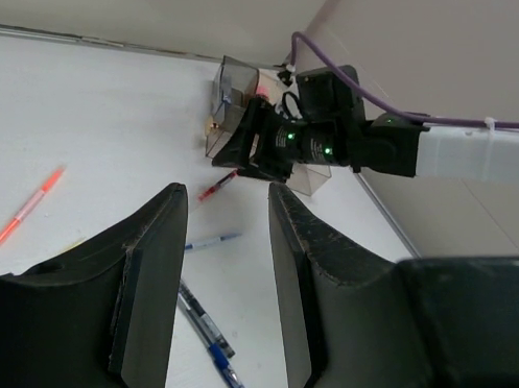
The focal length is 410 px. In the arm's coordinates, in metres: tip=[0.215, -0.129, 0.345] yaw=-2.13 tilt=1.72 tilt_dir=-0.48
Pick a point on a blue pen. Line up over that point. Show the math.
Blue pen: pixel (220, 359)
Where the gripper would land: below the image
Offset right in the image ~ 0.169 m
Offset up in the image ~ 0.084 m
Image right, in the arm's axes = (cos(yaw), sin(yaw)) = (cos(-2.13), sin(-2.13)) = (-0.531, -0.848)
Image up, in the arm's axes = (-sin(yaw), cos(yaw)) = (0.848, -0.531)
Move = offset right * image right + offset up * image up = 0.169 * (-0.531, -0.848) + 0.084 * (0.848, -0.531) = (-0.019, -0.188) m
Goal = tip + move = (0.215, -0.129) + (-0.019, -0.188) = (0.196, -0.317) m
Distance to move = sqrt((-0.019)**2 + (-0.188)**2) = 0.189 m
Lined up to begin with (within 0.02 m)? 0.189 >= 0.02, so no
